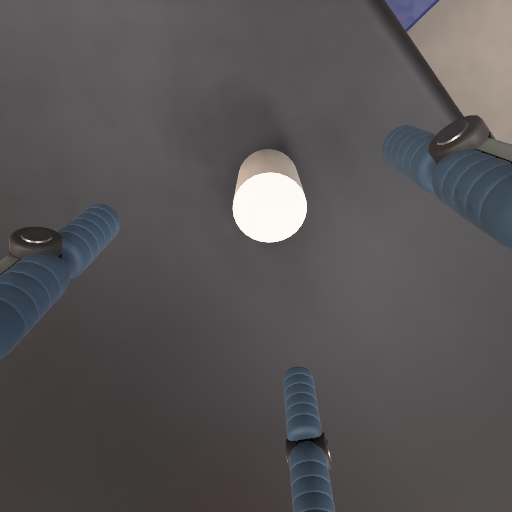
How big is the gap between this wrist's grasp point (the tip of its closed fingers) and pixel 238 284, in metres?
0.096

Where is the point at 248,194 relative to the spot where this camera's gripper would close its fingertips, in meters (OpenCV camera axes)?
(-0.008, -0.031, 0.010)

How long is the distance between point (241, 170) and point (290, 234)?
49 mm

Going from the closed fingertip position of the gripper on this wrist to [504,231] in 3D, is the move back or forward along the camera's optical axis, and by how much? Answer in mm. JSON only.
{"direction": "back", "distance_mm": 93}

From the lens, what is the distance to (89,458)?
1.159 ft

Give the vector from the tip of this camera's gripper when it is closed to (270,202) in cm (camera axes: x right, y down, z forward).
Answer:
(0.3, -2.8, 1.2)

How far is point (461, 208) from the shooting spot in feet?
0.290

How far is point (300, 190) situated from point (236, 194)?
0.030 m

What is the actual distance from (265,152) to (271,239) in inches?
2.14

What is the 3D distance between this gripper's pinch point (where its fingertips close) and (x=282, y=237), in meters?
0.025

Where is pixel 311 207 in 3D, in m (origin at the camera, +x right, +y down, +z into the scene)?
(0.035, -0.030, 0.233)

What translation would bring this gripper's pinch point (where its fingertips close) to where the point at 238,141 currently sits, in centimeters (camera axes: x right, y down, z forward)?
(-1.4, -6.8, 4.7)

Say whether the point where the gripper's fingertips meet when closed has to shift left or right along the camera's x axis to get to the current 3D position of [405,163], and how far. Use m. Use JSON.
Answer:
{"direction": "right", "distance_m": 0.044}

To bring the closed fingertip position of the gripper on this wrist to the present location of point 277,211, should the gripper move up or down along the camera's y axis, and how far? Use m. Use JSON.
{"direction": "up", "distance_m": 0.024}

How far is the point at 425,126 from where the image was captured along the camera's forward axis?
209mm

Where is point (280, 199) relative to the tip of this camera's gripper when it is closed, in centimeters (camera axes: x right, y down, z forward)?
(0.7, -2.9, 1.1)

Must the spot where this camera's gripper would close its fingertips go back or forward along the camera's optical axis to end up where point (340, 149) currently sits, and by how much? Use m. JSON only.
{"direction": "forward", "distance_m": 0.049}

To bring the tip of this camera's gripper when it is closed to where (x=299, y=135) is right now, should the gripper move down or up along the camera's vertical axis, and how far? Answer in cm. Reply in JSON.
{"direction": "up", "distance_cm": 7.1}

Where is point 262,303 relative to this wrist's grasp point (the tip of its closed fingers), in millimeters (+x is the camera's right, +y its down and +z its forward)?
(0, 32, 100)

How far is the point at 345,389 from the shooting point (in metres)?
0.307
